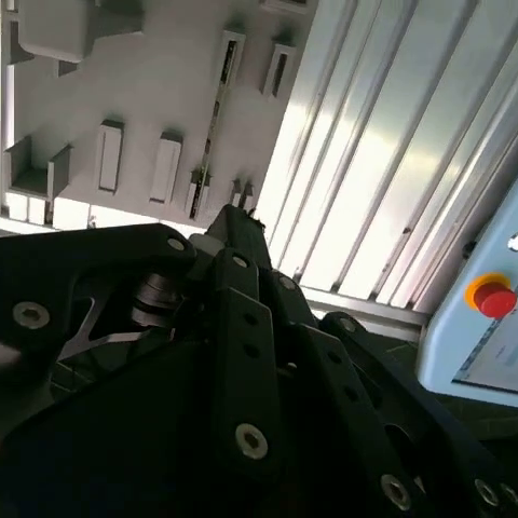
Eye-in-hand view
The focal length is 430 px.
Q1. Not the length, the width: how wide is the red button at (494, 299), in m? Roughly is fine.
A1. Approx. 0.03 m.

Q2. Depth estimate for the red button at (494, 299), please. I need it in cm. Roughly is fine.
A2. Approx. 34 cm.

